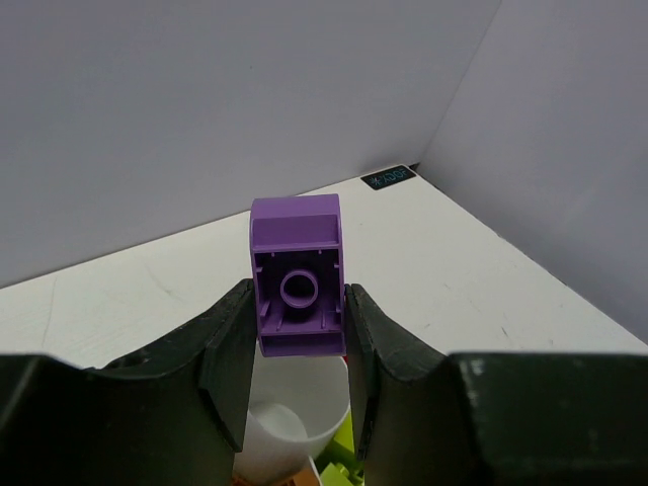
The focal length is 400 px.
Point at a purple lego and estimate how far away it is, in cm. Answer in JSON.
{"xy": [296, 232], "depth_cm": 13.6}
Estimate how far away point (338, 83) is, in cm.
43.9
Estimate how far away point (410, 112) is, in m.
0.583
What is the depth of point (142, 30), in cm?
27.4
